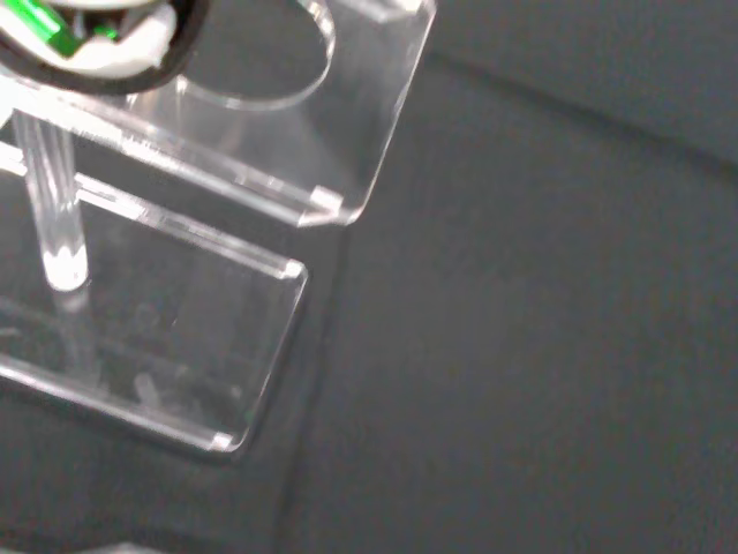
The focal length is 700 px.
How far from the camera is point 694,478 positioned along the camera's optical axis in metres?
0.385

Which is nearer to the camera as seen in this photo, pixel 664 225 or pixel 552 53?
pixel 664 225

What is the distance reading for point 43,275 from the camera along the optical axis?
319 mm

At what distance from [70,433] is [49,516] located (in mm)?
33

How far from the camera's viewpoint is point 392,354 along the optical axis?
359 mm

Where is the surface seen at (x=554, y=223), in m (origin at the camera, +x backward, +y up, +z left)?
(-0.434, 0.034, -0.112)

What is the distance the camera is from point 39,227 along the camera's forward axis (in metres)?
0.272

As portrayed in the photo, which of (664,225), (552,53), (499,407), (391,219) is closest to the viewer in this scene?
(499,407)

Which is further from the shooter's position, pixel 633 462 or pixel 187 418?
pixel 633 462

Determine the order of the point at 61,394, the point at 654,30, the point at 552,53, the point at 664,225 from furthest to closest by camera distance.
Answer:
the point at 654,30 → the point at 552,53 → the point at 664,225 → the point at 61,394

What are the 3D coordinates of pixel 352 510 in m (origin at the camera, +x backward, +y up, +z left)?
(-0.318, -0.105, 0.009)

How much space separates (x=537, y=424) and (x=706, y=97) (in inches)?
12.71

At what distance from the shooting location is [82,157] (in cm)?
35.4

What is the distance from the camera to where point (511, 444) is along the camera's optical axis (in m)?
0.358

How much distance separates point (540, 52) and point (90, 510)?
1.332 ft

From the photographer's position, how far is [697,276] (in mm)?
454

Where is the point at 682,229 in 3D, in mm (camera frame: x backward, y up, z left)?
(-468, 32, -204)

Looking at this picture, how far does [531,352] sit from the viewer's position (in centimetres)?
38.6

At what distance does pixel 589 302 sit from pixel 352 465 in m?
0.178

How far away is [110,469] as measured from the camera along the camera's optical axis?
294 mm

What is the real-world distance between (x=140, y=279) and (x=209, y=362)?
0.052 metres

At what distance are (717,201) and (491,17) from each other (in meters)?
0.203
